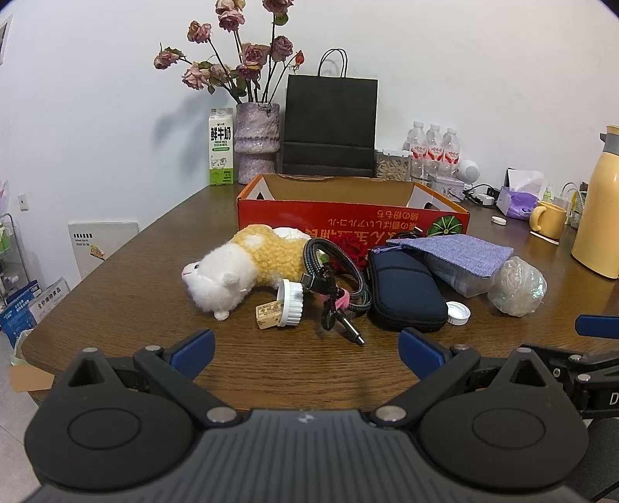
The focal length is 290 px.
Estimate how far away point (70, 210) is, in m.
0.940
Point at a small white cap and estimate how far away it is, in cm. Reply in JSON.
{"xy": [289, 290], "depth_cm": 23.4}
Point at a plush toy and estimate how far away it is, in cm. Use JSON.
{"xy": [256, 257], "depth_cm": 27.5}
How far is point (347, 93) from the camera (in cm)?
69.0
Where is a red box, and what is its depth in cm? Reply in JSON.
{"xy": [323, 206], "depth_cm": 35.7}
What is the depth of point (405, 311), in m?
0.237
